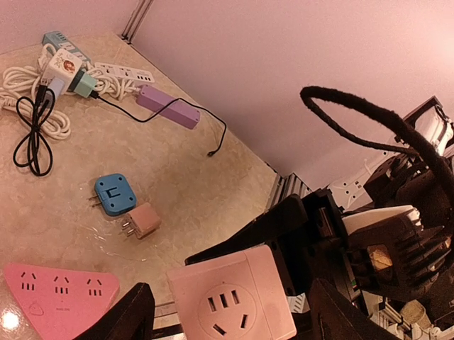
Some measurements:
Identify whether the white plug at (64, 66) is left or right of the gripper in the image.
Left
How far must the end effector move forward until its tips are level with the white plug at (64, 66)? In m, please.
0.330 m
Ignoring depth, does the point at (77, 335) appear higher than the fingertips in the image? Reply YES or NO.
NO
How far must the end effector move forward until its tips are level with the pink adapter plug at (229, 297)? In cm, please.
1.3 cm
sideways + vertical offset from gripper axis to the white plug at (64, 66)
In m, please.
Left: 0.285 m / up: 0.097 m
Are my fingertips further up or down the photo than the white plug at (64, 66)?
Down
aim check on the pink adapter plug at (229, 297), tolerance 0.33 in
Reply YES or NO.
NO
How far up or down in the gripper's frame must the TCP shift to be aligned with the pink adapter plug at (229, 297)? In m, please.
Down: 0.020 m
